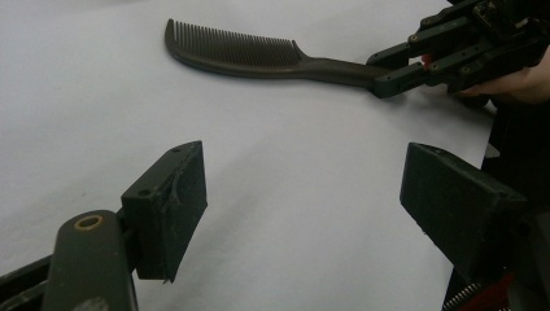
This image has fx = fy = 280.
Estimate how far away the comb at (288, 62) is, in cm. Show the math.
True size ~ 17.2 cm
Endpoints: (165, 41), (374, 77)
Apparent size = sqrt((374 - 165)**2 + (77 - 41)**2) = 212 px
Depth = focal length * true size / apparent size = 280 * 17.2 / 212 = 22.7 cm
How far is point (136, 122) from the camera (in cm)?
16.0
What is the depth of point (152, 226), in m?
0.06
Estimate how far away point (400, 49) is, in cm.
25.6
